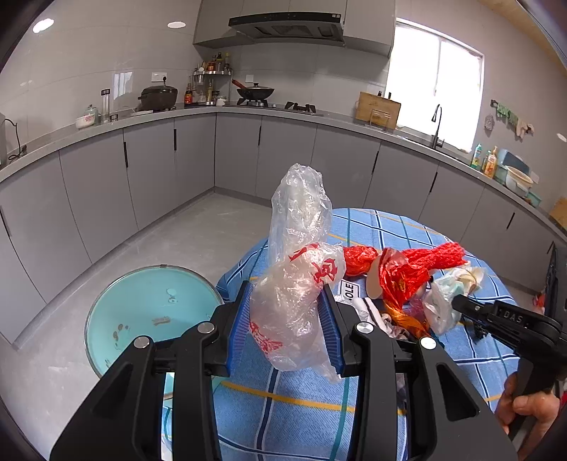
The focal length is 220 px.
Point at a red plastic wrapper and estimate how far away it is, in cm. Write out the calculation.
Position in the image: (359, 256)
Edge pixels: (360, 245), (362, 274)
Apparent size = √((362 - 360)² + (274 - 245)²) = 29 px
True size ≈ 4.7 cm
Depth = focal length × true size / apparent size = 220 × 4.7 / 29 = 35.7 cm
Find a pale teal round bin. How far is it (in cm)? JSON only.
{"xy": [156, 301], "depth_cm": 33.9}
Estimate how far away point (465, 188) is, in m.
1.10
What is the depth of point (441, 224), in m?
1.30
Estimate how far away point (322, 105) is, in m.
1.70
